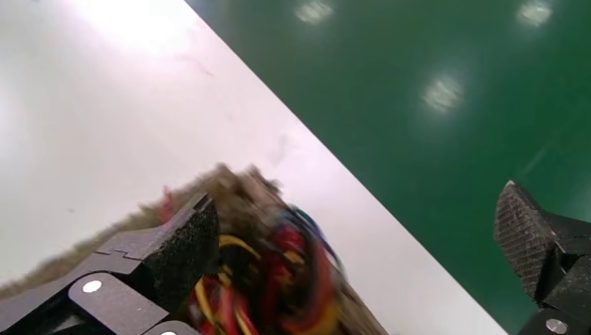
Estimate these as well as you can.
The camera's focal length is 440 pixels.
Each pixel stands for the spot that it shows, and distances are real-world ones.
Distance of the spot at <98, 100> relative to the spot at <401, 328>? -> 56 cm
How far from the camera would you say the spot at <143, 199> is? -> 57 cm
If you stretched a string from the spot at <458, 329> straight to the spot at <29, 135>, how long would it be? -> 64 cm
In terms of distance to the camera, which is greater: the spot at <458, 329> or the spot at <363, 243>? -> the spot at <363, 243>
What depth does the camera see the spot at <98, 100> at? -> 70 cm
